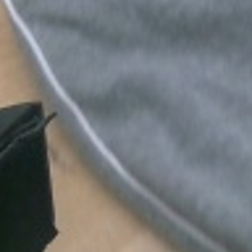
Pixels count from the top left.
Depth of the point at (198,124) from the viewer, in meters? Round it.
0.18 m from the camera.
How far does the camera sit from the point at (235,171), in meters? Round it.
0.17 m, roughly.
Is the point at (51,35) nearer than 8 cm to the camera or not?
Nope
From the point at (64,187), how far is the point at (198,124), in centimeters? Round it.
Around 5 cm.
